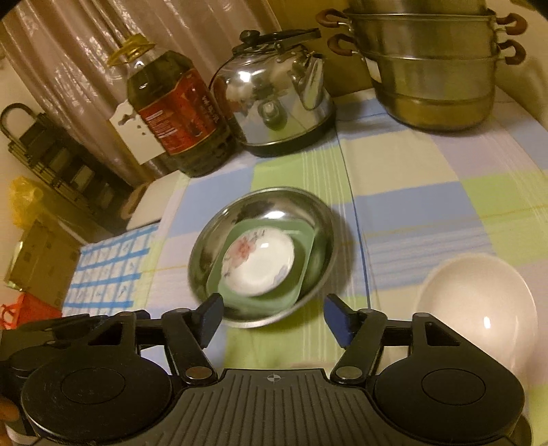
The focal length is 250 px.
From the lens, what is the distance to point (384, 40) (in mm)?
279

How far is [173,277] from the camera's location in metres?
0.41

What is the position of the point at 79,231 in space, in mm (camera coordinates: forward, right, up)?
(1544, -1462, 38)

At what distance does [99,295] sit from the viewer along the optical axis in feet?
3.13

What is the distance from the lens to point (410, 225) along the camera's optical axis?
0.29 metres

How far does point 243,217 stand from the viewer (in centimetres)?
39.3

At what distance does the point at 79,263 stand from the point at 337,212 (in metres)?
1.55

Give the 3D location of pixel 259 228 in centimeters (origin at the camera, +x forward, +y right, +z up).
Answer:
(37.0, -1.9, 1.2)

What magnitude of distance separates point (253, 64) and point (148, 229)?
89.7 centimetres

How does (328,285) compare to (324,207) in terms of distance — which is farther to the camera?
(324,207)

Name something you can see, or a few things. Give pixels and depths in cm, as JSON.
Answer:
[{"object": "white bowl", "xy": [476, 305], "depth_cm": 18.0}, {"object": "worktop", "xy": [411, 192], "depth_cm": 31.9}]

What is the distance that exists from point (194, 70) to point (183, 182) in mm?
265

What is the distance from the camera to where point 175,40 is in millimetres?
1065

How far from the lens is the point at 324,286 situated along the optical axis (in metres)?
0.30

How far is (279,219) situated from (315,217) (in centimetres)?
5.8

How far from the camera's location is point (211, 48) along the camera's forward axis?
3.698 feet

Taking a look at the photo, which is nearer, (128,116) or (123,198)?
(128,116)
